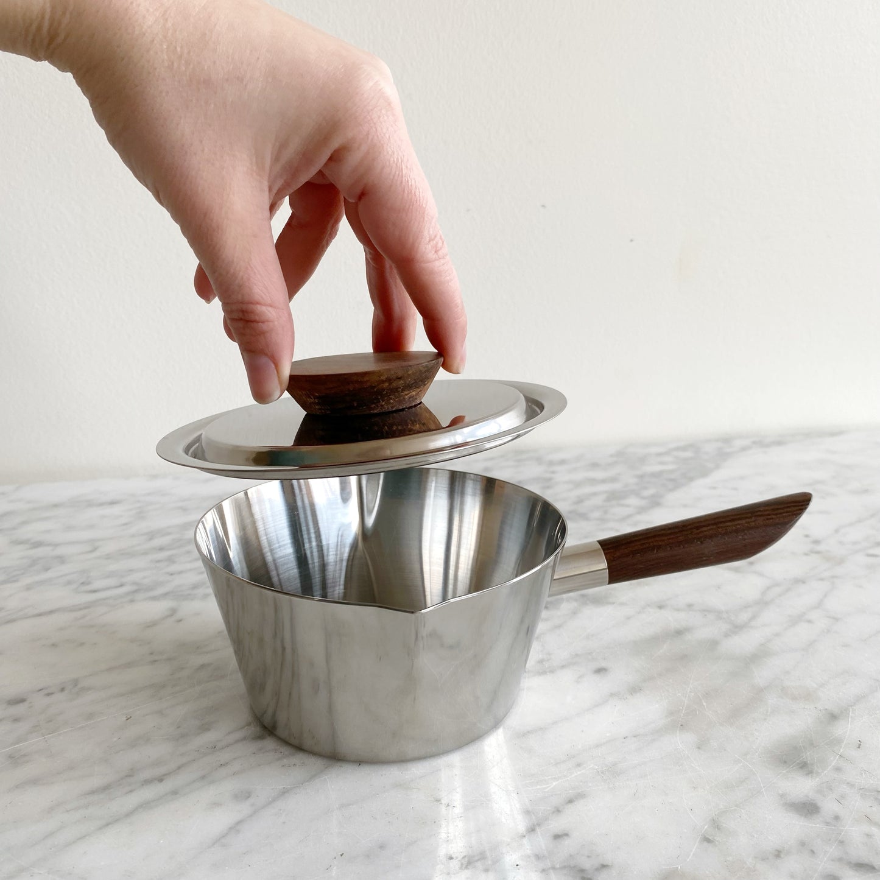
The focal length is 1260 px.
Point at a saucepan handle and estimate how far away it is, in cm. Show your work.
Location: (678, 545)
Opposite edges: (553, 578), (809, 504)
Size in the image = √((809 - 553)² + (578 - 504)²) = 266 px
True size ≈ 10.7 cm
Depth = focal length · true size / size in the image = 1260 · 10.7 / 266 = 50.7 cm
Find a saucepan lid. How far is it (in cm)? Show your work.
Location: (363, 435)
Opposite edges: (159, 453), (564, 407)
Size in the image = √((564 - 159)² + (453 - 407)²) = 408 px
True size ≈ 14.4 cm
Depth = focal length · true size / size in the image = 1260 · 14.4 / 408 = 44.5 cm
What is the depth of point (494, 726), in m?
0.479
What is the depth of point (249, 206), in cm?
42.8
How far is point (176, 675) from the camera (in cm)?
52.1
